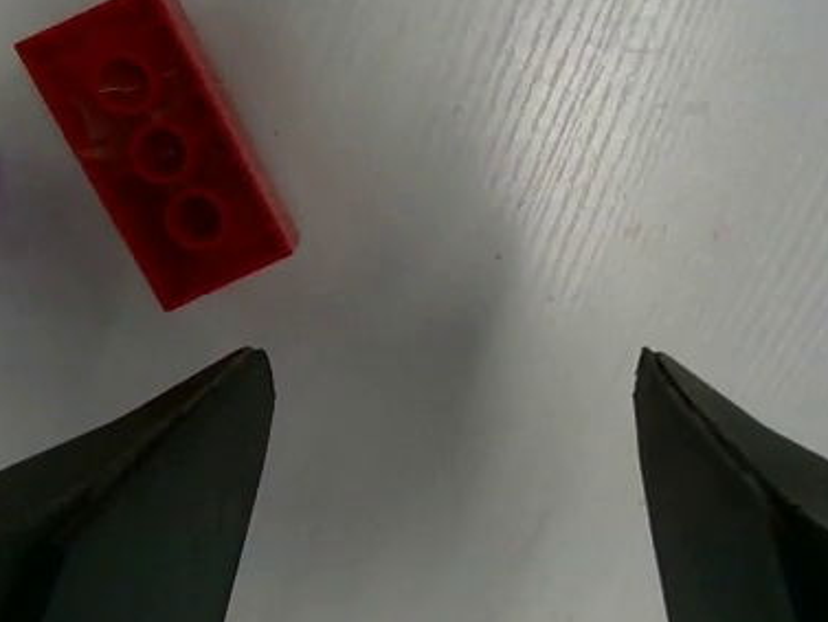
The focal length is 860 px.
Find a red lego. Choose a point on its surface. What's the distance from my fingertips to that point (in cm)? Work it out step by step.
Where the fingertips would meet: pixel (449, 368), depth ≈ 14.9 cm
Red lego: pixel (126, 78), depth ≈ 18.1 cm
Ahead = object depth - fingertip depth = 18.1 - 14.9 = 3.2 cm
Right of the fingertips ≈ -7.0 cm
Down from the fingertips ≈ -5.8 cm
Straight-line distance = sqrt(ahead^2 + right^2 + down^2) = sqrt(3.2^2 + (-7.0)^2 + (-5.8)^2) = 9.6 cm
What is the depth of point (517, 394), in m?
0.23
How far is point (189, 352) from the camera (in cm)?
21.7
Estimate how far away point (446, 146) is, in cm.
21.2
